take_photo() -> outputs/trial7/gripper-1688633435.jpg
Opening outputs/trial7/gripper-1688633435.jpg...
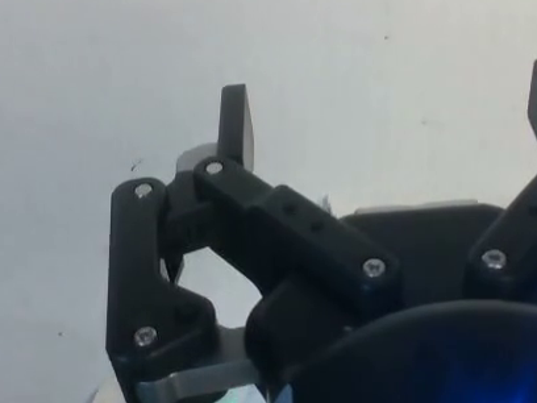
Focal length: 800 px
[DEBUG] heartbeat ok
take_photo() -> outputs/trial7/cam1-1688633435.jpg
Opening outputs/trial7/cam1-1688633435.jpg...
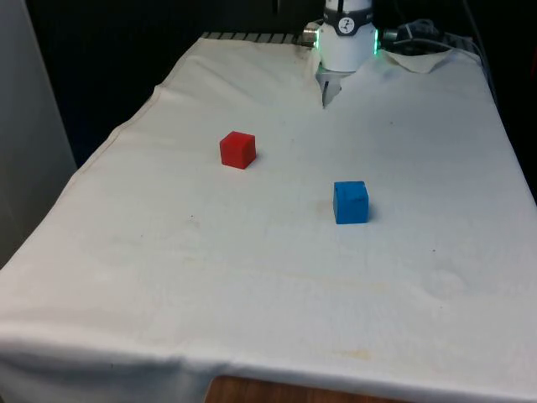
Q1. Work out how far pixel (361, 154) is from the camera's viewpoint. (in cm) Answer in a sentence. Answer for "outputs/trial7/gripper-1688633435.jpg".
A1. It's roughly 64.0 cm from the lens.

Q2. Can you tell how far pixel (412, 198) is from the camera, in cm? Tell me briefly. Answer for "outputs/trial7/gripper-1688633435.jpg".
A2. Around 67.2 cm.

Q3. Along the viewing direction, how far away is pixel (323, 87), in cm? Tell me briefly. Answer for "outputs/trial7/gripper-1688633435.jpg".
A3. 59.6 cm or so.

